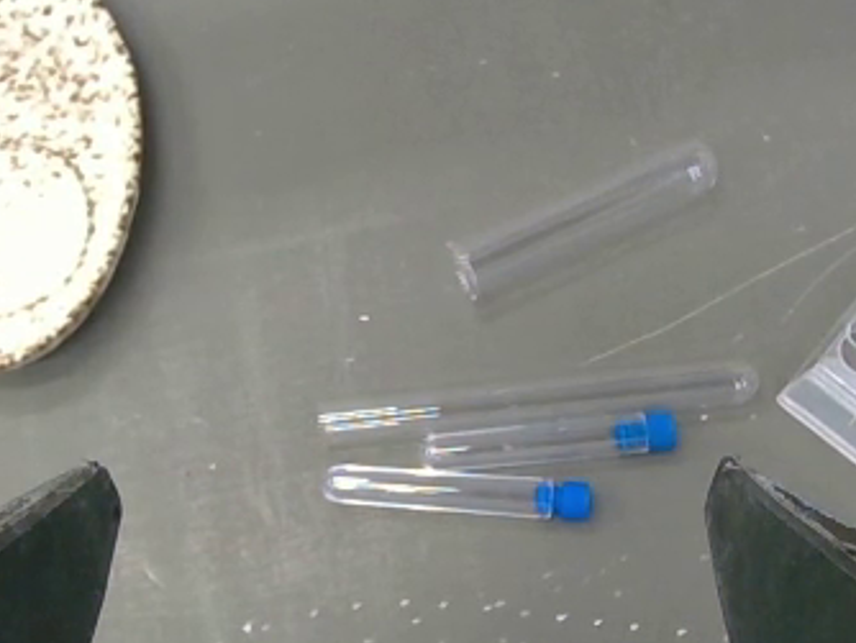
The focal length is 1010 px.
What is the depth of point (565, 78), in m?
0.375
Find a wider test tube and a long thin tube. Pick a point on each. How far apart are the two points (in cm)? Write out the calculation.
Wider test tube: pixel (513, 257), depth ~ 35.8 cm
Long thin tube: pixel (724, 385), depth ~ 34.4 cm
Offset across the image ~ 8.4 cm
Depth offset = 35.8 - 34.4 = 1.4 cm
Total distance = sqrt(offset across the image**2 + depth offset**2) = sqrt(8.4**2 + 1.4**2) = 8.5 cm
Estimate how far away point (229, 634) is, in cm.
32.9
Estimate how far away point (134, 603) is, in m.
0.332
